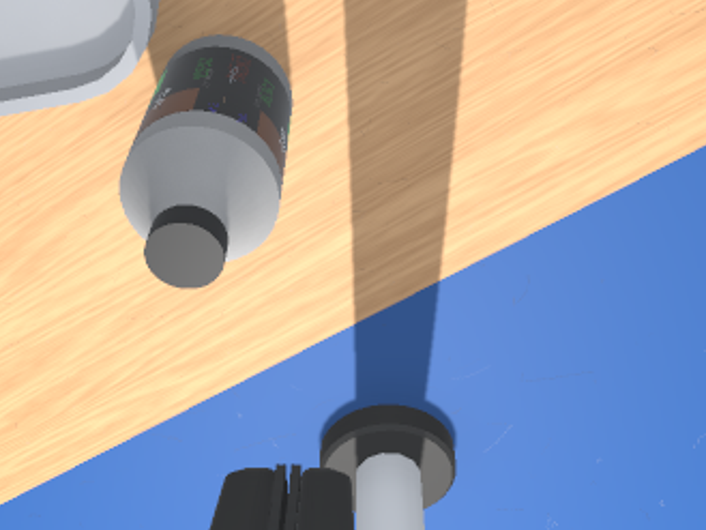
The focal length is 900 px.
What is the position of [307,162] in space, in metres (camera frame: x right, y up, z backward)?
(-0.023, 0.054, -0.474)

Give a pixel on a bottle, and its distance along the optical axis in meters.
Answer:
(209, 159), 0.351 meters

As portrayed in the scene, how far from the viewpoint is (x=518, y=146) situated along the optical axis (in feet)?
1.54

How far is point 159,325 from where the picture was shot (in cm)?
53.6

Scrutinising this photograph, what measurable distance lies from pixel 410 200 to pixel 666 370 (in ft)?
0.67

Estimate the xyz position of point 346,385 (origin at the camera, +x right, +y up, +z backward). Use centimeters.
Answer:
(-0.4, -7.6, -56.4)

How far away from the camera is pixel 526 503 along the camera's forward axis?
62.9 cm

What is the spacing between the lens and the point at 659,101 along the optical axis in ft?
1.49

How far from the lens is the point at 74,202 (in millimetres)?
488

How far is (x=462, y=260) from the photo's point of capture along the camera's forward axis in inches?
20.05

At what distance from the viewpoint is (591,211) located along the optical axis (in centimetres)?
49.1

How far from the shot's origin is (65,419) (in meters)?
0.58

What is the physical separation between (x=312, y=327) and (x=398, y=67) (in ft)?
0.56
